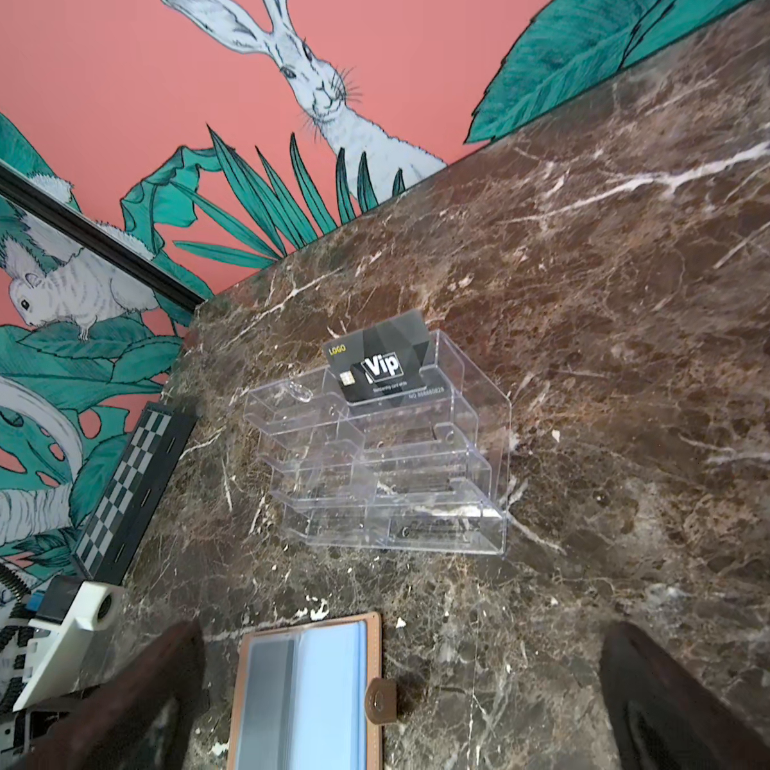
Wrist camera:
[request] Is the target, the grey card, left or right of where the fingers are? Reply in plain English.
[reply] Compared with the jaws, the grey card is off to the left.
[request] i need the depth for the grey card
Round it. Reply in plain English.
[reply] The grey card is at a depth of 11 inches.
